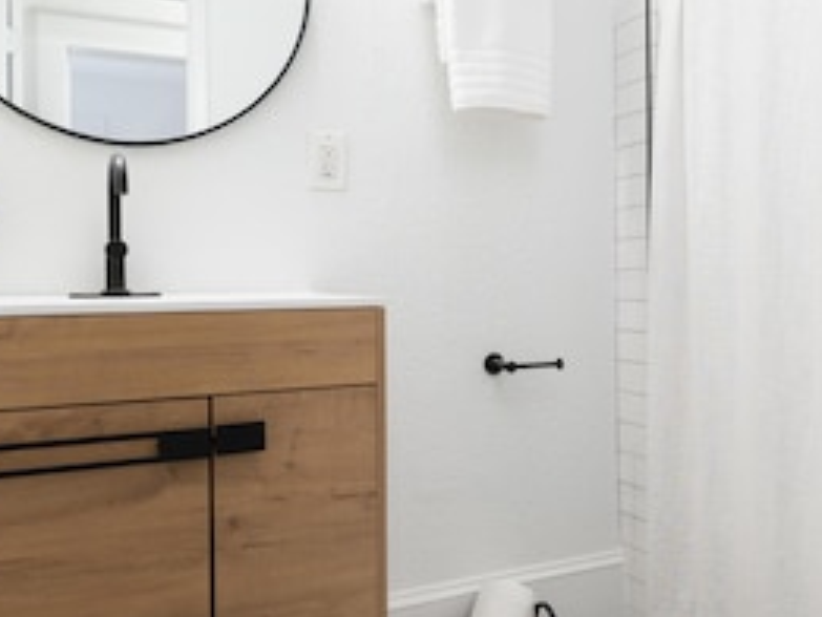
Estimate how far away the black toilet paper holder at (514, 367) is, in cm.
189.8
